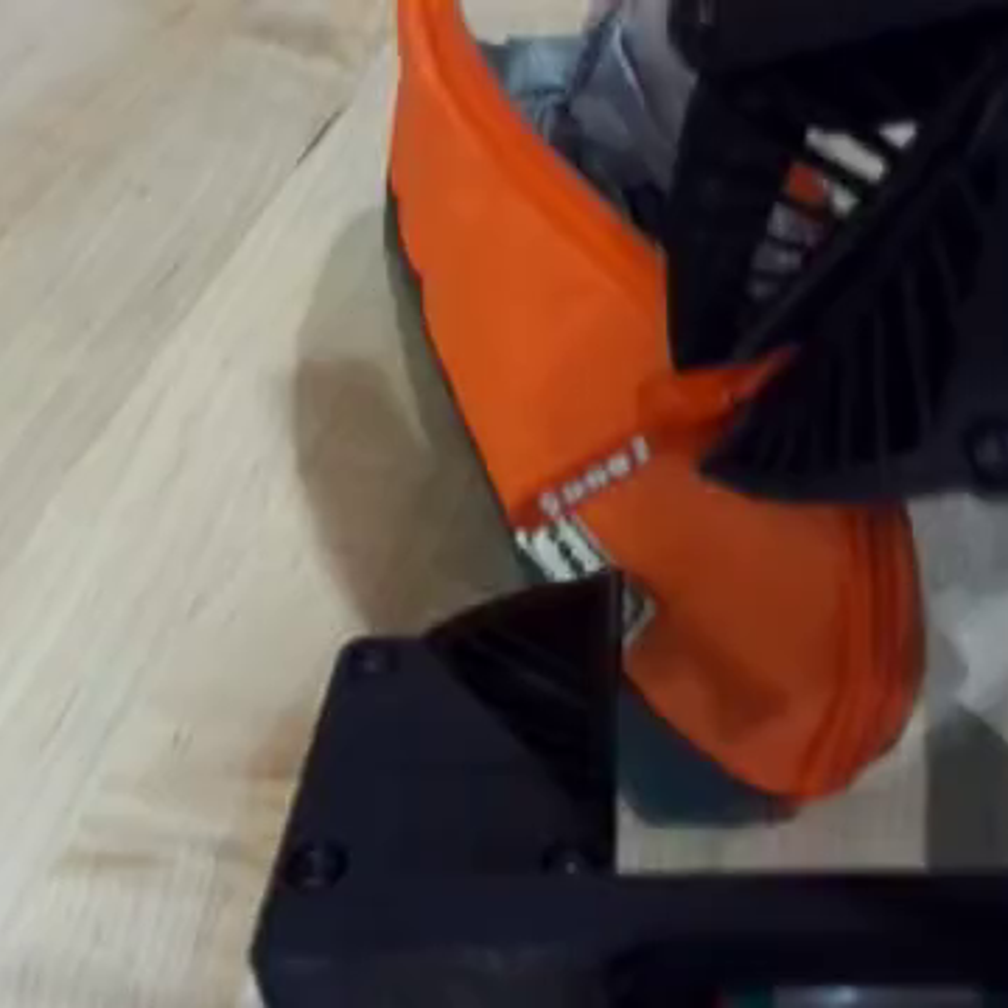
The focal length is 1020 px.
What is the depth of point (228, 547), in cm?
25.3
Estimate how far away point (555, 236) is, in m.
0.197
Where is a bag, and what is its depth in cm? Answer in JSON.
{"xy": [673, 533], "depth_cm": 20.5}
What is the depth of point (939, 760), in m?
0.260
